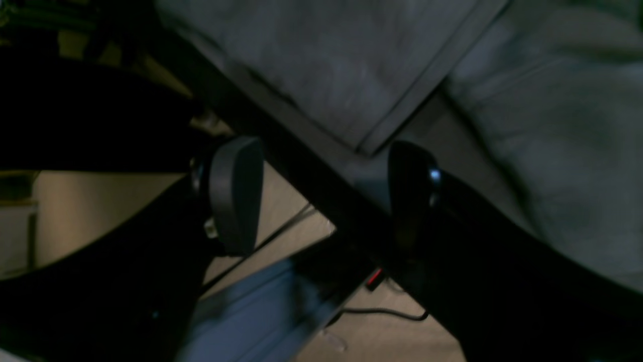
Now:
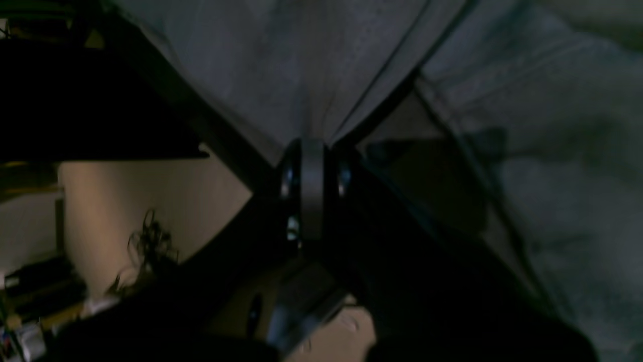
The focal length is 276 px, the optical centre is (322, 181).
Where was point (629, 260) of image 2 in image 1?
[603, 202]
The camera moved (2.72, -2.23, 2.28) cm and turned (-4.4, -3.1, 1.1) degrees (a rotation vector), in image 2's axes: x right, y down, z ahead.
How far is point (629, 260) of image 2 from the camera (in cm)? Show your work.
Match in image 1: (603, 202)
Lens distortion: too large to triangulate
Estimated depth ≈ 7.0 cm
